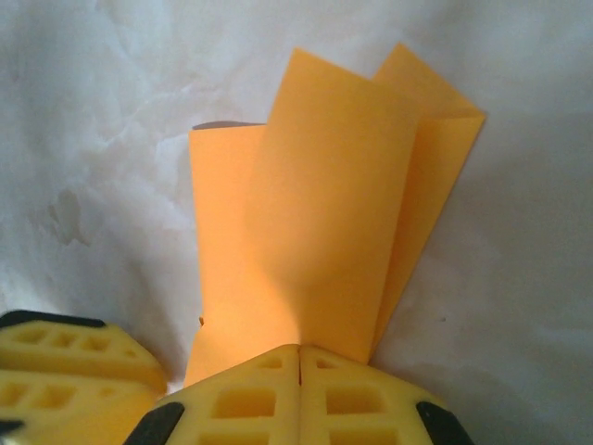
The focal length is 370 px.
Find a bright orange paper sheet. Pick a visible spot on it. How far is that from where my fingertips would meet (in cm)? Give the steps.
Where the fingertips would meet: pixel (299, 364), depth ≈ 9.3 cm
Bright orange paper sheet: pixel (320, 201), depth ≈ 7.7 cm
Ahead = object depth - fingertip depth = 7.7 - 9.3 = -1.6 cm
Right of the fingertips ≈ 0.4 cm
Down from the fingertips ≈ -4.1 cm
Straight-line distance = √(ahead² + right² + down²) = √((-1.6)² + 0.4² + (-4.1)²) = 4.4 cm
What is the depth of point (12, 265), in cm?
25.0
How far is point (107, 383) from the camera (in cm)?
11.8
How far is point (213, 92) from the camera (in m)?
0.096
